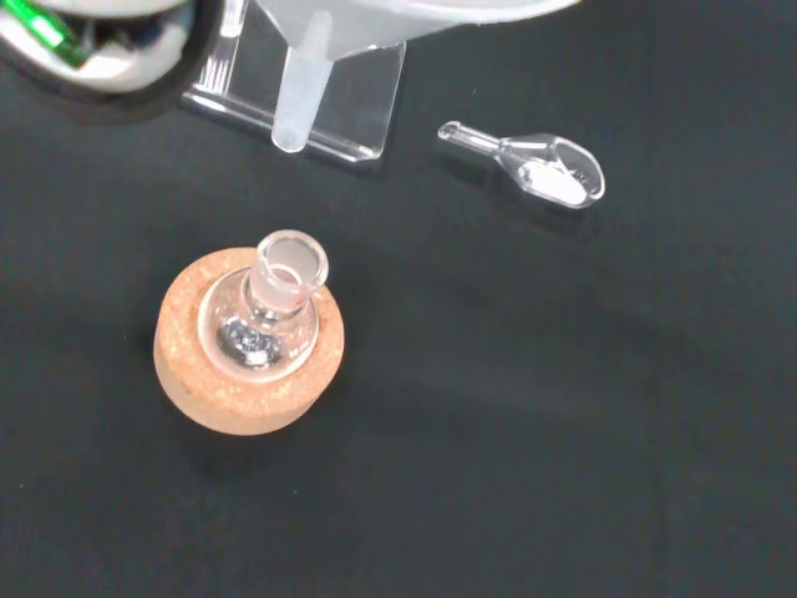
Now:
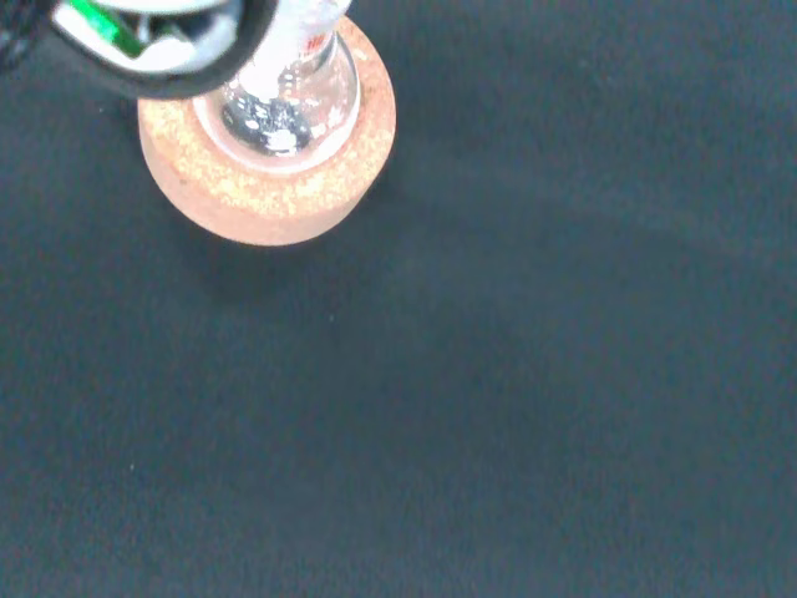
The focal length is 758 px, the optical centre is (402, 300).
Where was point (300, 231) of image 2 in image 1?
[272, 423]
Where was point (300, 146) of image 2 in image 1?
[272, 361]
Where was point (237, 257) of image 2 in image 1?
[223, 445]
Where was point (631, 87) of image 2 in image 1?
[521, 306]
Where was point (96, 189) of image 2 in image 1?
[120, 398]
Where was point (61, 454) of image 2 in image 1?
out of view
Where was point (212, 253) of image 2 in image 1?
[204, 443]
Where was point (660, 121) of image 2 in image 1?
[544, 331]
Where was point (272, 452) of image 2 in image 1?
out of view
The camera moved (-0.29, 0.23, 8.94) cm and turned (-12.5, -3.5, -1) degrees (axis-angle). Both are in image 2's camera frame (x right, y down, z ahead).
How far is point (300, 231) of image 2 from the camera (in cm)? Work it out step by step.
Same point in image 1: (272, 423)
Lens distortion: small
With the camera's turn undone = (272, 423) rotated by (12.5, 3.5, 1) degrees = (320, 254)
Parallax in y = 254 − 231 = 23 px
Pixels from centre = 254 − 300 = -46 px
Depth = (focal length × move down − pixels from centre × move ahead) ÷ parallax = (758 × 0.23 − (-46) × 8.94) ÷ 23 = (174.34 − (-411.24)) ÷ 23 = 585.58 ÷ 23 = 25.5 cm
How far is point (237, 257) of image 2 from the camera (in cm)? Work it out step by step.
Same point in image 1: (223, 445)
Lens distortion: small
With the camera's turn undone = (223, 445) rotated by (12.5, 3.5, 1) degrees = (273, 274)
Parallax in x = 273 − 237 = 36 px
Pixels from centre = 273 − 402 = -129 px
Depth = (focal length × move right − pixels from centre × move ahead) ÷ parallax = (758 × (-0.29) − (-129) × 8.94) ÷ 36 = (-219.82 − (-1153.26)) ÷ 36 = 933.44 ÷ 36 = 25.9 cm
